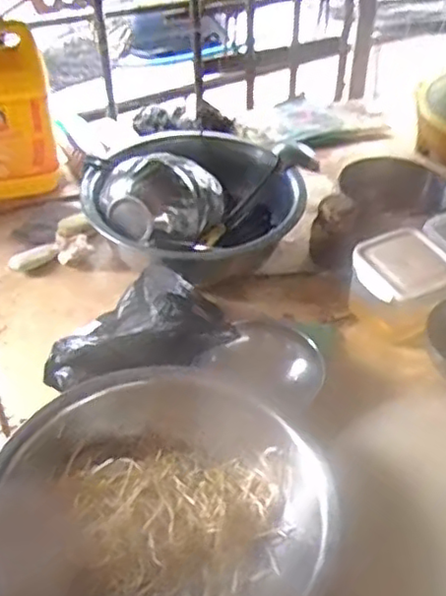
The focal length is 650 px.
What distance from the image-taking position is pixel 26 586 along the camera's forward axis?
0.679 meters

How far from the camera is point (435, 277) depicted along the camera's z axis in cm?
95.0

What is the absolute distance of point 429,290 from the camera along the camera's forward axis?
0.945 metres

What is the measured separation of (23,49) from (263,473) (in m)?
0.839

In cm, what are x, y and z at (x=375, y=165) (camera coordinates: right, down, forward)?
(28.0, -24.0, 120.4)

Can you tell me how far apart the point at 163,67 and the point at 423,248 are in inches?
34.54

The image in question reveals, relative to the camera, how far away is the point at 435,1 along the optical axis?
5.280 feet

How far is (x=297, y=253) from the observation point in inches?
44.99

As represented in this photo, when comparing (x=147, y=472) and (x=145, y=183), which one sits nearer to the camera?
(x=147, y=472)

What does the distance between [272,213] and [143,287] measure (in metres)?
0.336

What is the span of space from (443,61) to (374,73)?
231 mm

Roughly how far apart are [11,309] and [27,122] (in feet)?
1.101

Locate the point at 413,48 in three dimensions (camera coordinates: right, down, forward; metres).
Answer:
(0.641, -0.836, 2.237)

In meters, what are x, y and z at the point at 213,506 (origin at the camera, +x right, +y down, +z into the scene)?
(-0.011, 0.237, 0.728)

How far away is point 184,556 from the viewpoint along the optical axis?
2.335 feet

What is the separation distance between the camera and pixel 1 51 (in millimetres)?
1148

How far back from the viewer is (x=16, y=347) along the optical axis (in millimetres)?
968

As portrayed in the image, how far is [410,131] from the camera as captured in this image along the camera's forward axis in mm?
1469

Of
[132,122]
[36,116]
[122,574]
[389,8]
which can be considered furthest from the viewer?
[389,8]

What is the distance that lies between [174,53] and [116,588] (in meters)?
1.264

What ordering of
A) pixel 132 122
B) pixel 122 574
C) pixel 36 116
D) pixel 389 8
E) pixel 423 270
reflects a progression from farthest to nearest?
1. pixel 389 8
2. pixel 132 122
3. pixel 36 116
4. pixel 423 270
5. pixel 122 574
